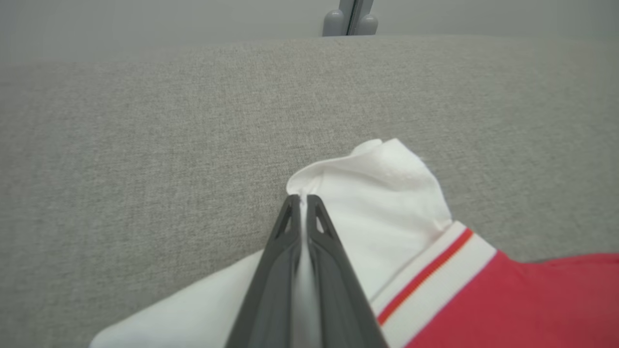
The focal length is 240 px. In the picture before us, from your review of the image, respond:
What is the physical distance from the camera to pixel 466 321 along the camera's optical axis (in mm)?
91

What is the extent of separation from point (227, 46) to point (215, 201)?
0.138 metres

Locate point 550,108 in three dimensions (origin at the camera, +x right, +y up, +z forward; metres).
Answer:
(0.189, 0.061, 0.176)

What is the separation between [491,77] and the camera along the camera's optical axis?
190 millimetres

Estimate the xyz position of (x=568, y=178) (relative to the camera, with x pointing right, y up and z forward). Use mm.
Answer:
(162, 4, 140)

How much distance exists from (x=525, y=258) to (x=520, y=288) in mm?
21

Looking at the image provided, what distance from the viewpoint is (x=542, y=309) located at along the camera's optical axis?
95 mm

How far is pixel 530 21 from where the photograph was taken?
1.708 ft

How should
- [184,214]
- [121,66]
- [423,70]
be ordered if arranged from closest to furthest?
[184,214]
[121,66]
[423,70]

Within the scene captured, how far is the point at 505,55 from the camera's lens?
217mm

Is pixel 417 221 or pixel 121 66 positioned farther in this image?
pixel 121 66

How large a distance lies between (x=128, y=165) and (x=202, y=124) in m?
0.043

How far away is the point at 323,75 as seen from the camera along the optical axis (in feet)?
0.558

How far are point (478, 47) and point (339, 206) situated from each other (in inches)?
9.26

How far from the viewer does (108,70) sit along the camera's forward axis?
156 mm

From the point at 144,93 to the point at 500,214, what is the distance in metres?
0.219

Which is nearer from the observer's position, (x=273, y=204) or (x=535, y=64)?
(x=273, y=204)

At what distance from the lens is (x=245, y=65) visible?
170mm

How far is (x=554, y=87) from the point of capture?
0.641ft

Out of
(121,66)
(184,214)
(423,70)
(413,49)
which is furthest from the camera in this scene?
(413,49)

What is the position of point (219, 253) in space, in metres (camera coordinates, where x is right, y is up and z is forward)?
(-0.038, -0.029, 0.100)

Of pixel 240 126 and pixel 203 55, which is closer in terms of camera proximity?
pixel 240 126

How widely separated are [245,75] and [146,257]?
0.128 meters
